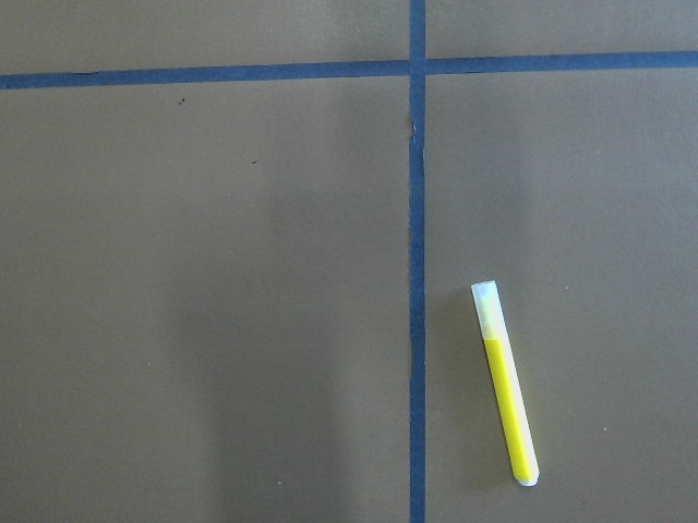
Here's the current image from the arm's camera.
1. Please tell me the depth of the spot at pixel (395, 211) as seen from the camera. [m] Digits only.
0.337
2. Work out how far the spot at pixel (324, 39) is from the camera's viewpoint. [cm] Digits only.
33.7
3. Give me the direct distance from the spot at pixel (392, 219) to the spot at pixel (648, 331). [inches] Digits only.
7.1
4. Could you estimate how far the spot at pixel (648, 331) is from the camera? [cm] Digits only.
32.7
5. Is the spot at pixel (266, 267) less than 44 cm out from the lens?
yes
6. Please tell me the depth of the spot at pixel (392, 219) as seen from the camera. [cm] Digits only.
33.7
